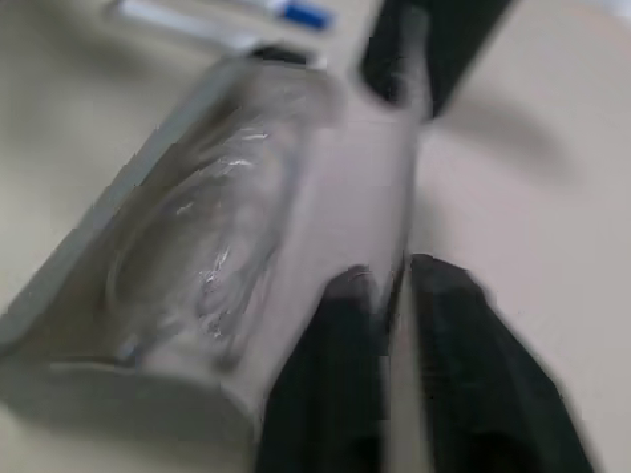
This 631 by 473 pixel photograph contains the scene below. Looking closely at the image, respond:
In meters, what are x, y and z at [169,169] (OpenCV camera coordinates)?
(-0.044, -0.020, 0.161)

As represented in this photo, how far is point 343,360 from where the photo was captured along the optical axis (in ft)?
0.221

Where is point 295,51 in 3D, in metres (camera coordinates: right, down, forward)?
(-0.011, -0.103, 0.293)

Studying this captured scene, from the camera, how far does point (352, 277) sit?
0.084 meters

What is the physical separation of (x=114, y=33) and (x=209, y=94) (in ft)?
0.326

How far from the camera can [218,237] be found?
0.509ft

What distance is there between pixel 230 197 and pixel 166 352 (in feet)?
0.192

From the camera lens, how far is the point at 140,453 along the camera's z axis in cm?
12.5

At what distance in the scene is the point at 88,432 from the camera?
12.5cm

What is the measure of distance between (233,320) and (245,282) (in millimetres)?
14

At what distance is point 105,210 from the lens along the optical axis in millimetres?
147

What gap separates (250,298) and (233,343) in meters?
0.016

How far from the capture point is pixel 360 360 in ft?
0.219

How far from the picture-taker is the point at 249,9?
330mm

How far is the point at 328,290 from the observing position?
0.081 m

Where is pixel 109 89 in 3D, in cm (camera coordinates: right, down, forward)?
(-8.5, -6.1, 22.3)

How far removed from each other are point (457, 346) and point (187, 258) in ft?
0.314
